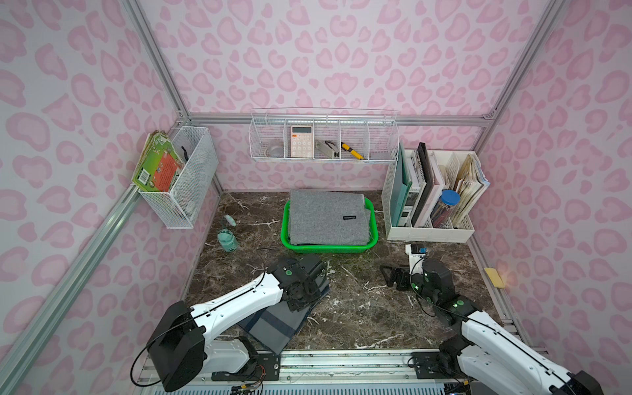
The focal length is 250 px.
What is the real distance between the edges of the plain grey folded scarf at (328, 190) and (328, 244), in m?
0.228
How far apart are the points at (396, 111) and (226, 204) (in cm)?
86.2
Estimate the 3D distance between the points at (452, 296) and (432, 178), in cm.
38.7
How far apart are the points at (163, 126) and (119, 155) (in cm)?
23.4
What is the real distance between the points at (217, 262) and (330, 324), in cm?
51.4
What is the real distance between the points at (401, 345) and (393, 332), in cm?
4.2
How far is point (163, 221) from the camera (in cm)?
79.3
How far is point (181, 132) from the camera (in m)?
0.893
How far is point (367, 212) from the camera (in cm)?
98.5
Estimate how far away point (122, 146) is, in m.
0.691
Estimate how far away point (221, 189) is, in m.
1.247
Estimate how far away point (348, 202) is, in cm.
99.1
